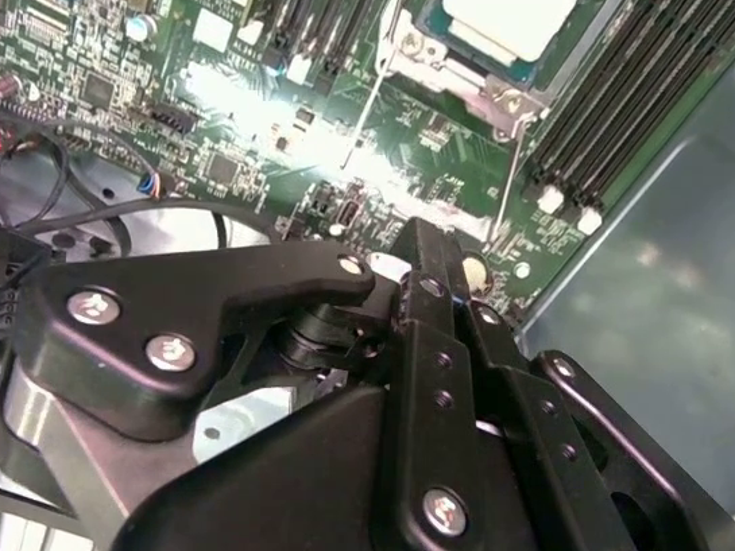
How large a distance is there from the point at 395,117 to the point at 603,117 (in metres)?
0.09

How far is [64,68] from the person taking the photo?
8.89 inches

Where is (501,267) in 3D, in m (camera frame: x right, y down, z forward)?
(0.066, -0.004, 0.260)

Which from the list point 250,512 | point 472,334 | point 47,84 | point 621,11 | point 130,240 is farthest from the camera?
point 130,240

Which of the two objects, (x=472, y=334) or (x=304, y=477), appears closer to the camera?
(x=304, y=477)

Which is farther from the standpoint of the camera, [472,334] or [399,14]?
[399,14]

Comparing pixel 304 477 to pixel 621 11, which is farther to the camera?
pixel 621 11

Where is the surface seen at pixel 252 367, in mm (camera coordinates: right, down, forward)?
(-23, 18, 108)

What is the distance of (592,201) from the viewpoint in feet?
0.75

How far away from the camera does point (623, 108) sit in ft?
0.71

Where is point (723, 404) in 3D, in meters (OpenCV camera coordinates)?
(0.103, 0.037, 0.148)

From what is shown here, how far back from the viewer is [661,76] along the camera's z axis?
0.681ft

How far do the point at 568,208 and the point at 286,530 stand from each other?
0.20 meters

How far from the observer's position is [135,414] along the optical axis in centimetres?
6.9

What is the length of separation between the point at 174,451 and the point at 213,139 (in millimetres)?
189

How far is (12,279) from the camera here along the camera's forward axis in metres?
0.20

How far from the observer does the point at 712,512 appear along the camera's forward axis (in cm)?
9.3

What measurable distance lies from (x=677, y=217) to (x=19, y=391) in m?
0.21

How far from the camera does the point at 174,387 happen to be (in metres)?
0.07

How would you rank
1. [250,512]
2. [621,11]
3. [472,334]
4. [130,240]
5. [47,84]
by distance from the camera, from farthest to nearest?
[130,240], [47,84], [621,11], [472,334], [250,512]

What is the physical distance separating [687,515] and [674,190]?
0.515ft

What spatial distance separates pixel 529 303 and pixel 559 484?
201mm

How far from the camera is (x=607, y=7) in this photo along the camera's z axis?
198 mm
